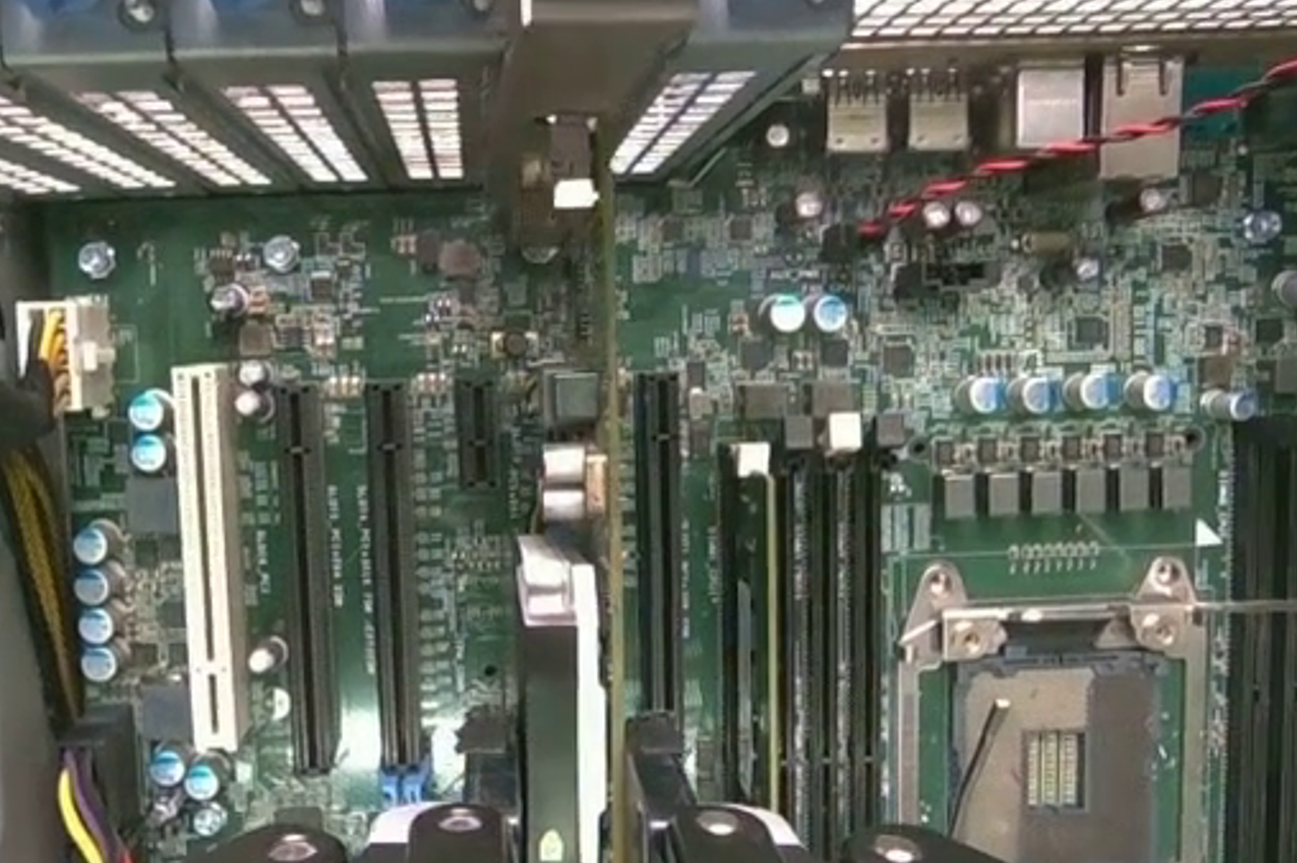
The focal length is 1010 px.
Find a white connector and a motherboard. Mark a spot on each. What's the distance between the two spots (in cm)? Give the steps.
White connector: at (85, 389), depth ≈ 21.2 cm
Motherboard: at (925, 465), depth ≈ 23.7 cm
Difference in the image plane ≈ 18.9 cm
Depth difference = 23.7 - 21.2 = 2.5 cm
Straight-line distance = sqrt(difference in the image plane^2 + depth difference^2) = sqrt(18.9^2 + 2.5^2) = 19.1 cm
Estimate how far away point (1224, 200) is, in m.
0.236
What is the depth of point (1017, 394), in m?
0.231
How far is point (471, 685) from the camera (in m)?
0.237
